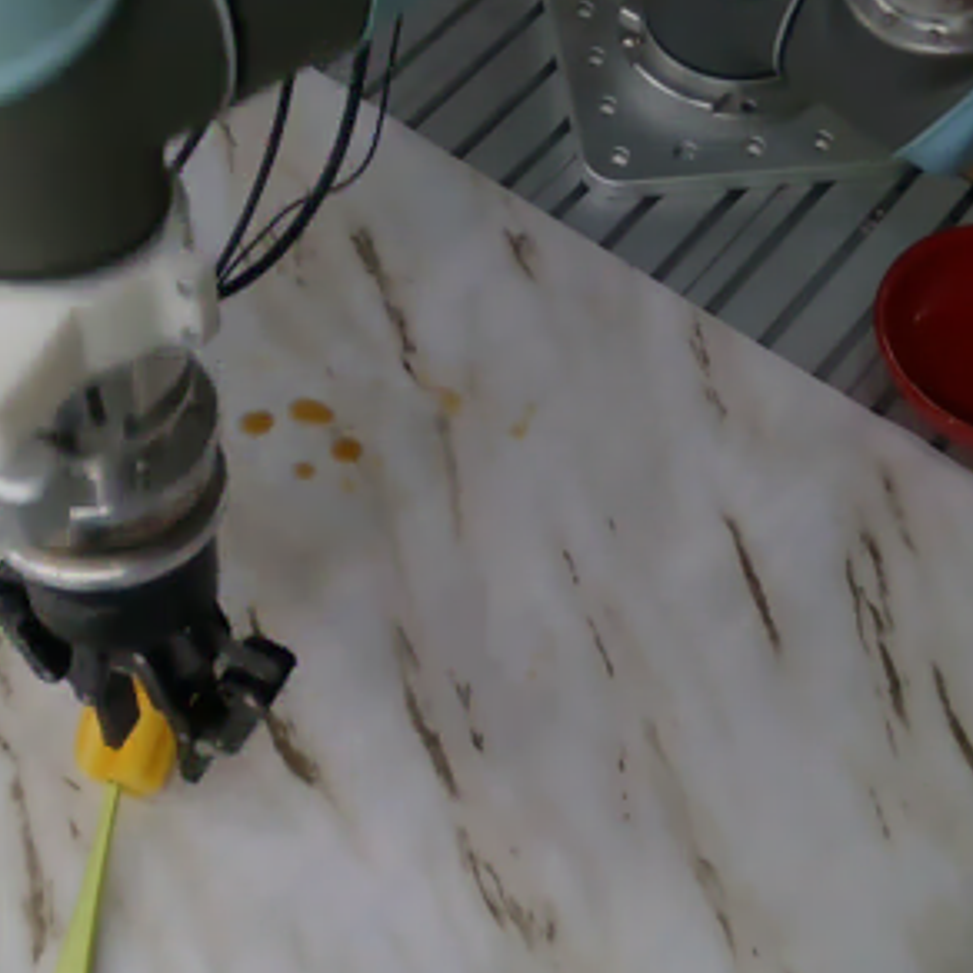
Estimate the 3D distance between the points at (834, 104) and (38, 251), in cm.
63.5
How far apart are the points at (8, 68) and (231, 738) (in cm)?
31.1
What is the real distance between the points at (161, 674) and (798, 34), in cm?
56.8
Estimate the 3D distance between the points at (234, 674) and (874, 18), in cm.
52.6
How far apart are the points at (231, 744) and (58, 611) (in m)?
0.105
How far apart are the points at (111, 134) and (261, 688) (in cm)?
24.0
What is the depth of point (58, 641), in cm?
66.0
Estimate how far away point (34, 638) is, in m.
0.643
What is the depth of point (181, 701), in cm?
62.3
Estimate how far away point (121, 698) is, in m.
0.680
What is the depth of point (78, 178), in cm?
42.2
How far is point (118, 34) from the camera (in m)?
0.408
